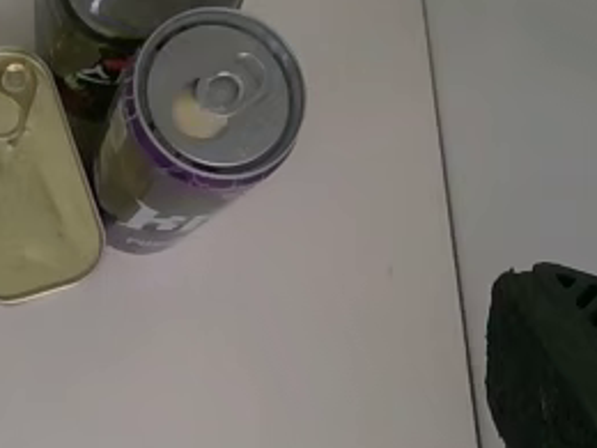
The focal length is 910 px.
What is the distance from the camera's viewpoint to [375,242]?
17.81 inches

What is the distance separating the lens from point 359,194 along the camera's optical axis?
45.4 cm

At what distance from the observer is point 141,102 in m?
0.272

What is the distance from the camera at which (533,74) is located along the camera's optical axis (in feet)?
1.335

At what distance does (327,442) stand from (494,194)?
14.2 cm

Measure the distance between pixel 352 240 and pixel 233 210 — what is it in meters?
0.062

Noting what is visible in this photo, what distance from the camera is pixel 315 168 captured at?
0.448 metres

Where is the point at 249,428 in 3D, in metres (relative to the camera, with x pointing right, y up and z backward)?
(-0.023, -0.094, -0.413)

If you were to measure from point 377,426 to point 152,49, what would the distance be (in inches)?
9.26

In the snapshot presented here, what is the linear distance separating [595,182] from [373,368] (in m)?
0.139

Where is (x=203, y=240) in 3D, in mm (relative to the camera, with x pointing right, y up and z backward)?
(-45, -8, -422)

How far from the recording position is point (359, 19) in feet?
1.548

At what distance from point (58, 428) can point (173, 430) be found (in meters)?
0.051

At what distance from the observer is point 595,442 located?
0.277 ft

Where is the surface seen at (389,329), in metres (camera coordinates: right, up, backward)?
(0.044, -0.052, -0.446)

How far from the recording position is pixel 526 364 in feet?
0.337

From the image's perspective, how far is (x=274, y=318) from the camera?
42.7 cm
